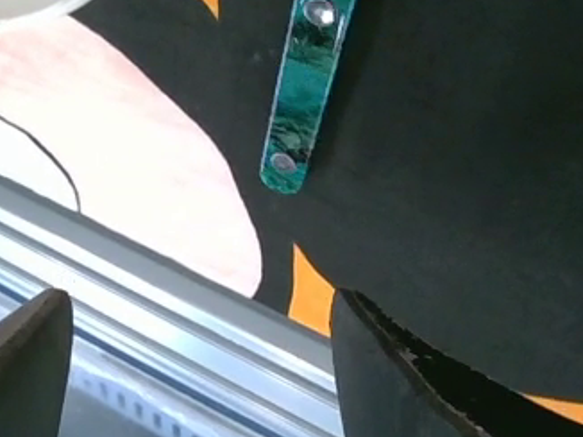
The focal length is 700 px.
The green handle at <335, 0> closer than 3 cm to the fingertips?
no
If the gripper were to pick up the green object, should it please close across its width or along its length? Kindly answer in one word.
Width
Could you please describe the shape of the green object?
It is a long, narrow strip with a rounded end.
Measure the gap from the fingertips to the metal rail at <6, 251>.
about 18.8 cm
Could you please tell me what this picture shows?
A dark gripper is held over a black surface with pale pink and orange patterns, where a green, handle-like strip with round metal rivets lies near a silvery metal rail.
